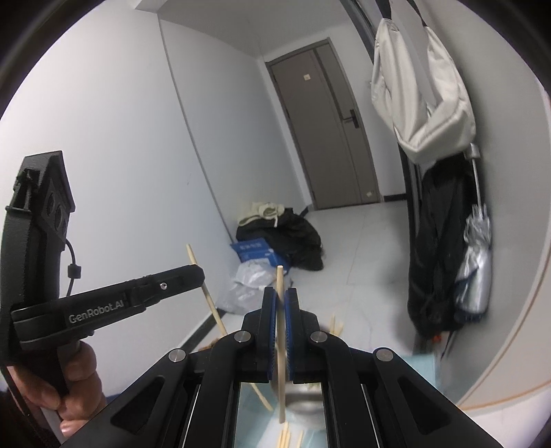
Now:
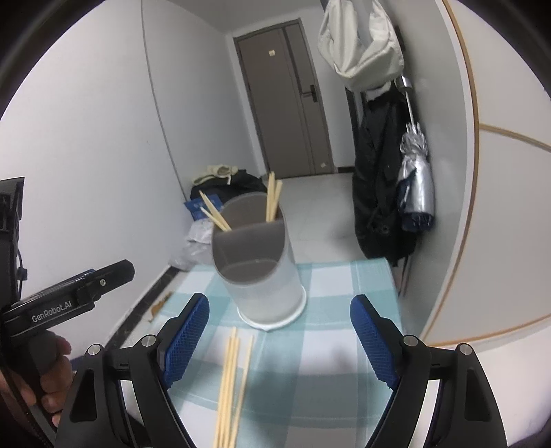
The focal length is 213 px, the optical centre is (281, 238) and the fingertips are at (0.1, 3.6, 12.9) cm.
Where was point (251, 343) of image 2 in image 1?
[300, 439]
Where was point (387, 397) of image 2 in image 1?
out of view
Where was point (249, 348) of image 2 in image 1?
[298, 443]
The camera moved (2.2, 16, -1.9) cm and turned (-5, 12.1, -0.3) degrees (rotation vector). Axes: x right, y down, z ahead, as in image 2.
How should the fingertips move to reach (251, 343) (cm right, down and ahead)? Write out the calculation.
Same point in image 1: (300, 439)
Lens distortion: too large to triangulate
Depth by eye ≈ 29.0 cm
Right of the camera ≈ -4.5 cm
Down from the camera ≈ 15.6 cm
From the fingertips = (right, down, depth) - fingertips = (-4.5, 15.6, 29.0) - (0.1, 3.6, 12.9) = (-4.6, 12.0, 16.1) cm
Is that point where the fingertips would close? no
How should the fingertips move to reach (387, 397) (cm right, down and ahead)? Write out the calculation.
Same point in image 1: out of view, so can't triangulate
Depth by eye ≈ 17.1 cm
Right of the camera ≈ 12.2 cm
Down from the camera ≈ 18.2 cm
From the fingertips = (right, down, depth) - fingertips = (12.2, 18.2, 17.1) - (0.1, 3.6, 12.9) = (12.1, 14.6, 4.2) cm
Is that point where the fingertips would close? no
